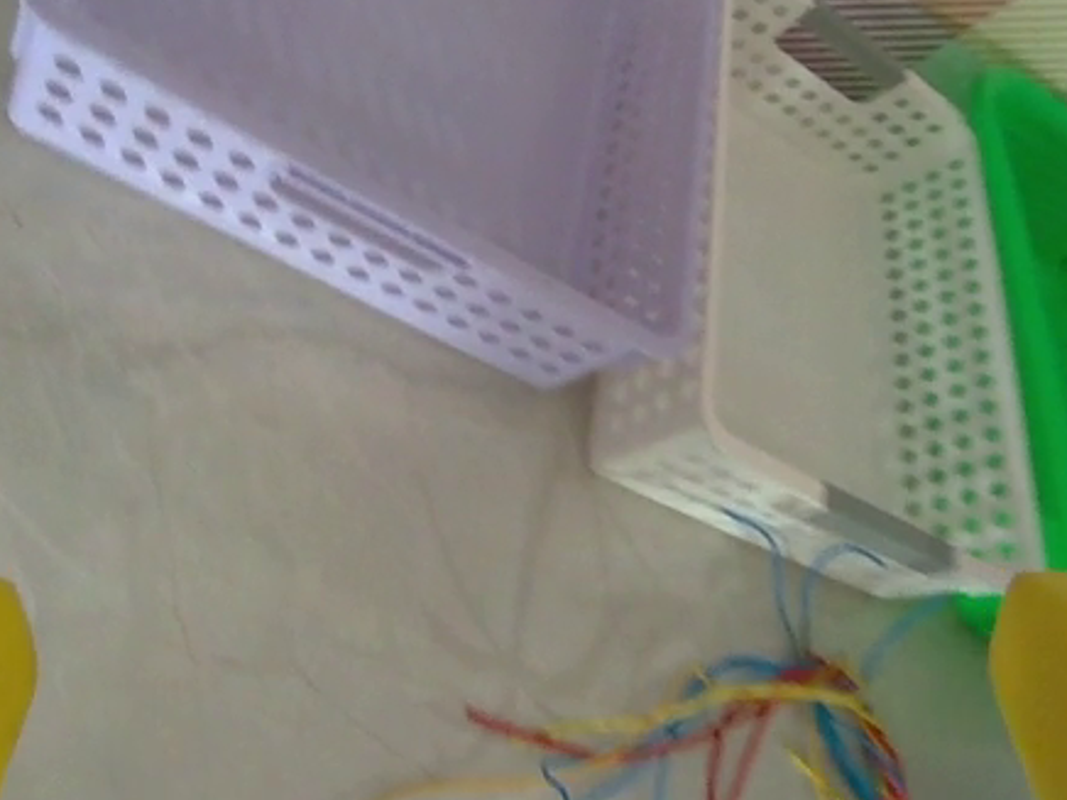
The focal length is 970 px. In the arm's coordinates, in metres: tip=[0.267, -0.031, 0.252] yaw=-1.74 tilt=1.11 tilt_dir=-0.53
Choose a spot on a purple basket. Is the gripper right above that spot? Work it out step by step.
Purple basket: at (373, 40)
Spot straight below the gripper: (12, 762)
Offset right in the picture ≈ 0.083 m
Offset up in the picture ≈ 0.298 m
Picture right, in the arm's axes = (cos(yaw), sin(yaw)) = (cos(-1.74), sin(-1.74)) = (-0.168, -0.986)
Picture up, in the arm's axes = (-sin(yaw), cos(yaw)) = (0.986, -0.168)
Move = offset right × picture right + offset up × picture up = 0.083 × (-0.168, -0.986) + 0.298 × (0.986, -0.168) = (0.280, -0.132) m
Goal = tip + move = (0.267, -0.031) + (0.280, -0.132) = (0.547, -0.163) m
Distance to move = √(0.280² + (-0.132)²) = 0.310 m
Lined up (within 0.02 m)? 0.310 ≥ 0.02, so no
